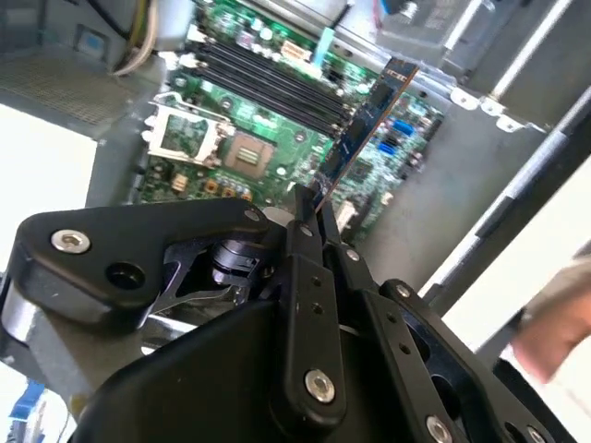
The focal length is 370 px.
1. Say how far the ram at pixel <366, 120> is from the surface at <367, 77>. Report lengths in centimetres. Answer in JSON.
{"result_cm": 21.1}
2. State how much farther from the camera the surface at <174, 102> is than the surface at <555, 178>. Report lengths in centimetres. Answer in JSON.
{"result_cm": 9.9}
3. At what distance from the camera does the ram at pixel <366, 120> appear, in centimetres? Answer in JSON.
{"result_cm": 14.5}
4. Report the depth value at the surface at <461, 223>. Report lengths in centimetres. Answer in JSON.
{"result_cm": 28.9}
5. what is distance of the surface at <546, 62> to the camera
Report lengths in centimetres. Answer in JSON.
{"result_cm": 24.8}
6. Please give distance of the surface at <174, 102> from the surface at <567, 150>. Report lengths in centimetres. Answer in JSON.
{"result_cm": 29.0}
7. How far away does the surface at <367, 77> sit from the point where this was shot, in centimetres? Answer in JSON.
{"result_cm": 33.2}
